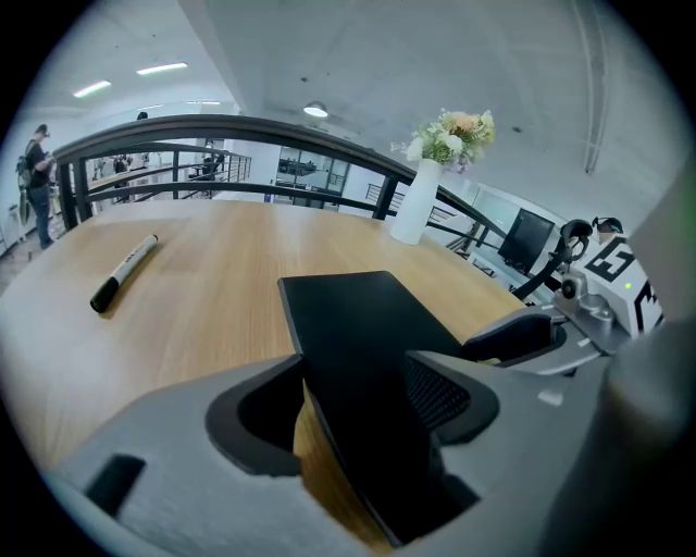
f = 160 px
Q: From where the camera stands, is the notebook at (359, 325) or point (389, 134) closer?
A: the notebook at (359, 325)
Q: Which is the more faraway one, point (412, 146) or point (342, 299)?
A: point (412, 146)
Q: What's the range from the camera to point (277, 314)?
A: about 13.8 centimetres
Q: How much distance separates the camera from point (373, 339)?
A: about 12.0 centimetres
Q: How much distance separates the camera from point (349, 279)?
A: about 16.2 centimetres
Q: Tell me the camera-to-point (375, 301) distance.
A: about 14.7 centimetres
